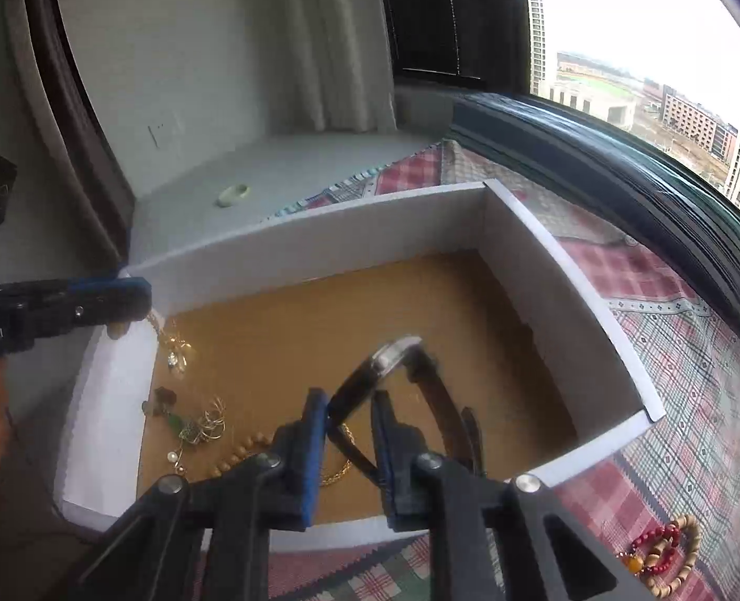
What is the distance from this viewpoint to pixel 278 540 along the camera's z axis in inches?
5.24

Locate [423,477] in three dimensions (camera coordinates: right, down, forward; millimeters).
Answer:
(15, 45, 73)

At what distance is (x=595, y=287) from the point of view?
34.7 cm

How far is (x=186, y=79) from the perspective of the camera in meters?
0.66

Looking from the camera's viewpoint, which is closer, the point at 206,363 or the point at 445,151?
the point at 206,363

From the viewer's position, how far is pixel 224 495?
59 mm

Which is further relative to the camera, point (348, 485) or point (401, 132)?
point (401, 132)

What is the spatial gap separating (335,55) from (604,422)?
2.916ft

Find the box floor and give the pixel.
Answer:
(274, 348)

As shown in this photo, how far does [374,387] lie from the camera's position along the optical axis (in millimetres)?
117

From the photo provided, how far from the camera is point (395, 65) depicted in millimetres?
825

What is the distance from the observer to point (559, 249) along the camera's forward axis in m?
0.26

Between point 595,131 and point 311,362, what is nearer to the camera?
point 311,362

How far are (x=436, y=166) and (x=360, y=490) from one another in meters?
0.53

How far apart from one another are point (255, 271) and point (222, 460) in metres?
0.22

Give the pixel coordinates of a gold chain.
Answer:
[339, 468]

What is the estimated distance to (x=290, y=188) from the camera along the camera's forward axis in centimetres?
60.8

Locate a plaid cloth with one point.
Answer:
(666,327)

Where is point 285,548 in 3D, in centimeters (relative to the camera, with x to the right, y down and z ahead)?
(-4.3, 13.3, 13.0)

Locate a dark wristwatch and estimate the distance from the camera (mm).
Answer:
(394, 356), 119 mm

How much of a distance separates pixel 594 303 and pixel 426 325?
0.18 m
